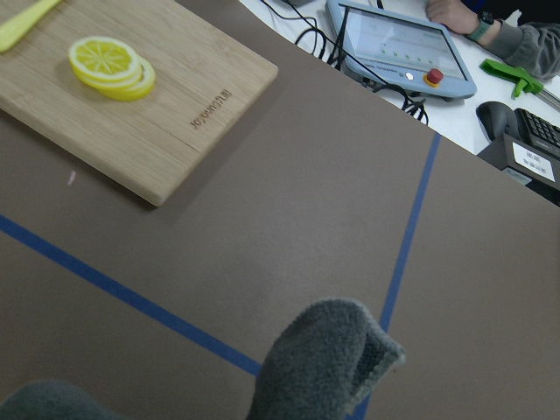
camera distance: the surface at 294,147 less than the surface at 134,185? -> nope
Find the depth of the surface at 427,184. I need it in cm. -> About 46.4 cm.
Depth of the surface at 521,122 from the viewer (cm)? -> The depth is 74.9 cm.
